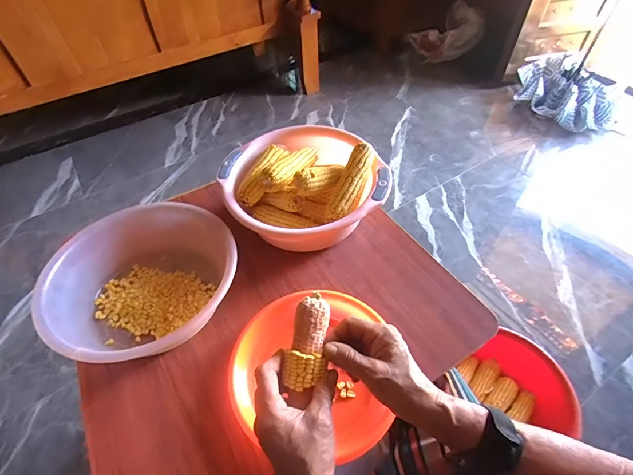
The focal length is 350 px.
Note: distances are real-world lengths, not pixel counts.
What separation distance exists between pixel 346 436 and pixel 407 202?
1194 millimetres

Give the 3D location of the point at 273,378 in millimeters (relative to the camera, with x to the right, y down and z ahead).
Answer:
(-40, 133, 327)

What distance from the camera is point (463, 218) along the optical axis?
147.5cm

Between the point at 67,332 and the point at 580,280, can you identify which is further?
the point at 580,280

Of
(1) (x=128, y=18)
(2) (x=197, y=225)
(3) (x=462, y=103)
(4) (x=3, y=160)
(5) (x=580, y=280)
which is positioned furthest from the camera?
(3) (x=462, y=103)

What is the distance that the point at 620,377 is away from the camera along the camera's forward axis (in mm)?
1007

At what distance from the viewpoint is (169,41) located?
61.13 inches

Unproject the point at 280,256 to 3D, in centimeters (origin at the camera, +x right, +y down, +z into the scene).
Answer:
(-6.7, 3.5, 65.3)

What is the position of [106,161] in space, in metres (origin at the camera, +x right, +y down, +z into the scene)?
(-1.009, -0.366, 1.663)

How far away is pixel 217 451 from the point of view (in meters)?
0.446

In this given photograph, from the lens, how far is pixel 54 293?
1.652 ft

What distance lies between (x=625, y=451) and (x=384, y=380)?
3.349 feet

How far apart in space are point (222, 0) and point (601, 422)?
2.072 metres

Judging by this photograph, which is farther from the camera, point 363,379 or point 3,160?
point 3,160

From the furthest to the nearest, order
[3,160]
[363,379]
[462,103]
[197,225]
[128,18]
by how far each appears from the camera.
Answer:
[462,103], [3,160], [128,18], [197,225], [363,379]

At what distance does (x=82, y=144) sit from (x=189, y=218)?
1444 millimetres

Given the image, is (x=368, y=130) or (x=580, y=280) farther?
(x=368, y=130)

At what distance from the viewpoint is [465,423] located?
319 mm

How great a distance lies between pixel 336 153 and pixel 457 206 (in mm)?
990

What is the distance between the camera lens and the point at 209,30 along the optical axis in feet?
5.384

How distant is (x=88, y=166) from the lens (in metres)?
1.605

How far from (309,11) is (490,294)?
1619 mm

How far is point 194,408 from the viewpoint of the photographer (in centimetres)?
47.6
